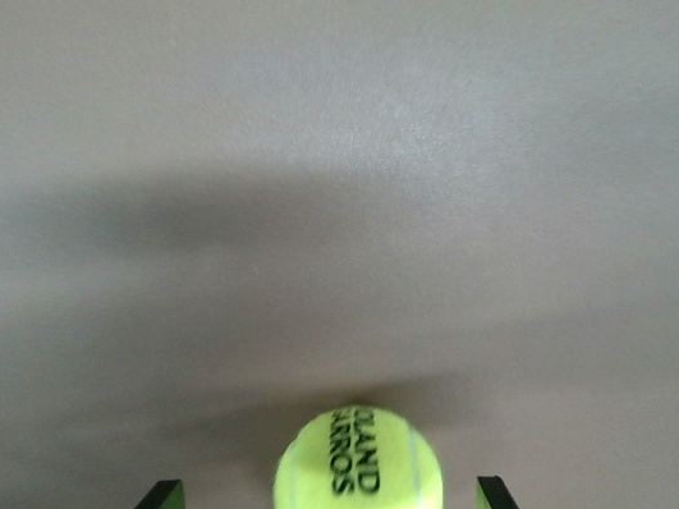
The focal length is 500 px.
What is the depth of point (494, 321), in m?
0.217
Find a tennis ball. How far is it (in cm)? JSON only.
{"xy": [358, 480], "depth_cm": 16.8}
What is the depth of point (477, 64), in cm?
19.0
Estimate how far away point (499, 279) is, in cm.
21.2
